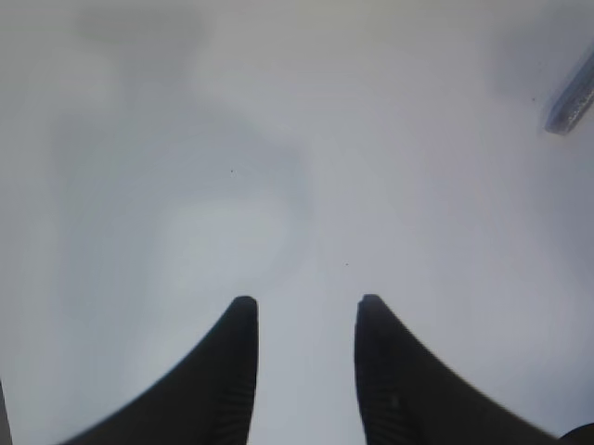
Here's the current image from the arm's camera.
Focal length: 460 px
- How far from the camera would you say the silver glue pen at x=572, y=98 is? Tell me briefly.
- The silver glue pen at x=572, y=98 sits about 0.31 m away.
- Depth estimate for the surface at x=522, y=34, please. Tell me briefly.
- Its depth is about 0.32 m.
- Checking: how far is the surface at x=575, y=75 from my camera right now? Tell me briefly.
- 0.32 m.
